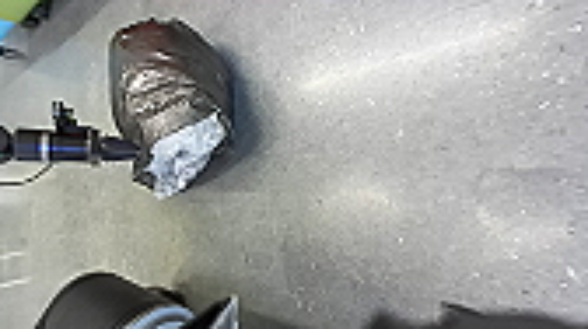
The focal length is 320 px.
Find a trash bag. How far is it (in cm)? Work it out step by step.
Location: (176, 75)
Opposite edges: (118, 120), (228, 84)
Span in the image = √((228 - 118)² + (120 - 84)²) = 116 px
Real span ≈ 21.5 cm
Depth = focal length × real span / span in the image = 320 × 21.5 / 116 = 59.3 cm
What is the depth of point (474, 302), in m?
0.424
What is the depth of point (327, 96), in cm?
56.2
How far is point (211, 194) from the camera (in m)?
0.726
